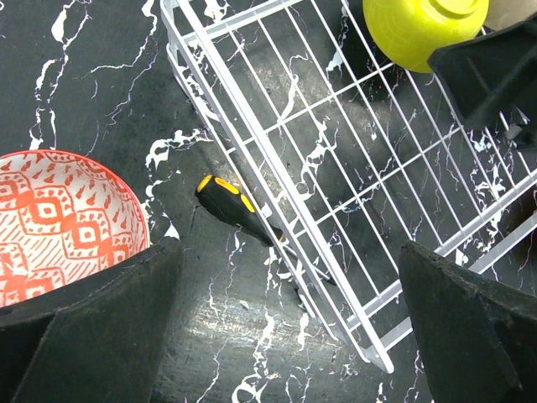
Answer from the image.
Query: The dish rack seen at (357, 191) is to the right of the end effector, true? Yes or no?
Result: Yes
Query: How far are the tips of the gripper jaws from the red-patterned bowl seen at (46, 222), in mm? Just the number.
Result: 199
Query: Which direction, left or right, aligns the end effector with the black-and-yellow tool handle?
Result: left
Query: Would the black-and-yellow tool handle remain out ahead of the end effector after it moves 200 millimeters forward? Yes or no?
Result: No
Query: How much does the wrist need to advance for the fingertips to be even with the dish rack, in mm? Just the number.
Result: 160
